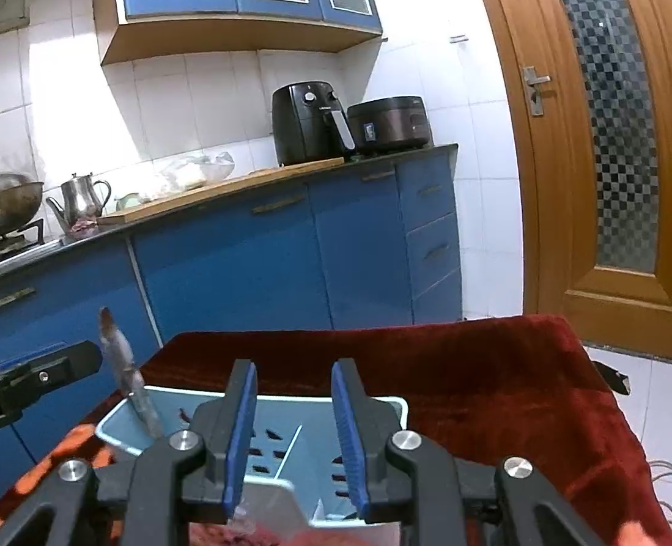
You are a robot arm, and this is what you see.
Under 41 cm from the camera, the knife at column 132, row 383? Yes
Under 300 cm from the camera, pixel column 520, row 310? Yes
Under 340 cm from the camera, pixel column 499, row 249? Yes
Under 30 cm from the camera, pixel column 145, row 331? No
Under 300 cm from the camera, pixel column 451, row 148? Yes
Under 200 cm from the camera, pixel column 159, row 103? Yes
